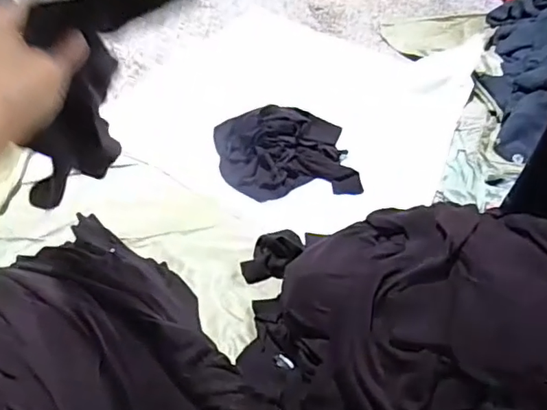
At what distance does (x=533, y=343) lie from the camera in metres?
0.776

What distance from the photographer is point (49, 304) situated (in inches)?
31.23

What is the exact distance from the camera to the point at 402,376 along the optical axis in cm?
79.1

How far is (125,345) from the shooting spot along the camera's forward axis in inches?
30.61

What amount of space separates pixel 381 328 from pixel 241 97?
101.6 centimetres

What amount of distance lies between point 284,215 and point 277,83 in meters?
0.613

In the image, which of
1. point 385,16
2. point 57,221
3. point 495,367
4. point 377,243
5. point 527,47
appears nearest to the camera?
point 495,367

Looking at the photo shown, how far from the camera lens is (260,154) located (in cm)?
137.4

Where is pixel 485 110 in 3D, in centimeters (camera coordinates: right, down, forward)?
(62.0, -27.6, 156.9)

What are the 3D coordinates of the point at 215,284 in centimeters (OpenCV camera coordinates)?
(-12.0, 16.7, 112.1)

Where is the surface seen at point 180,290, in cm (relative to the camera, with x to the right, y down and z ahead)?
(-18.9, 17.4, 109.2)

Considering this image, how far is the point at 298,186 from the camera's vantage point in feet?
4.402

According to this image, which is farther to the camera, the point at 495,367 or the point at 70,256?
the point at 70,256

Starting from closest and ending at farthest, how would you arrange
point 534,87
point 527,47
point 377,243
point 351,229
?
point 377,243, point 351,229, point 534,87, point 527,47

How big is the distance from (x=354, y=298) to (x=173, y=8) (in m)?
1.427

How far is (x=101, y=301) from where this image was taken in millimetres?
845

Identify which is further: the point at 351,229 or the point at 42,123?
the point at 351,229

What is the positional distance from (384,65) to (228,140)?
2.151ft

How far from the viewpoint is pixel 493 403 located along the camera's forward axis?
0.778 metres

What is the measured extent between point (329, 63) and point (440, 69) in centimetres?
35.7

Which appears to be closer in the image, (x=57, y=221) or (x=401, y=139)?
(x=57, y=221)

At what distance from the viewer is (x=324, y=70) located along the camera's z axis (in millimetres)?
1764

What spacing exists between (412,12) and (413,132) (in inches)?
28.51
